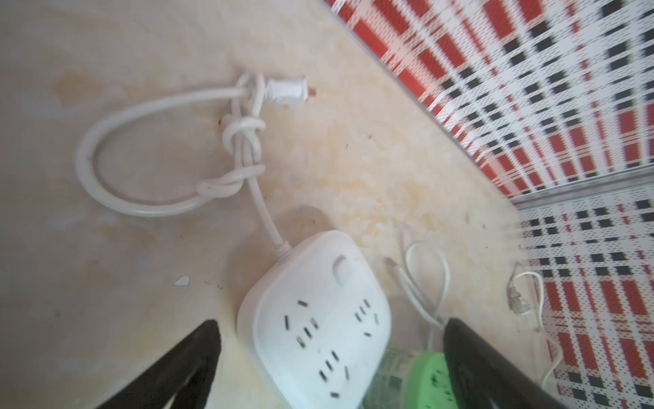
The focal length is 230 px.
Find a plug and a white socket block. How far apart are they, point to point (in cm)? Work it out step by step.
Plug: at (518, 304), depth: about 43.5 cm
White socket block: at (314, 313), depth: about 14.7 cm
Difference across the image: about 38.3 cm
Depth difference = 43.5 - 14.7 = 28.8 cm
Total distance = sqrt(difference across the image^2 + depth difference^2) = sqrt(38.3^2 + 28.8^2) = 47.9 cm
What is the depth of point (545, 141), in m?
0.530
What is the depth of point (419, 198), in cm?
32.6
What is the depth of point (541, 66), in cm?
38.8
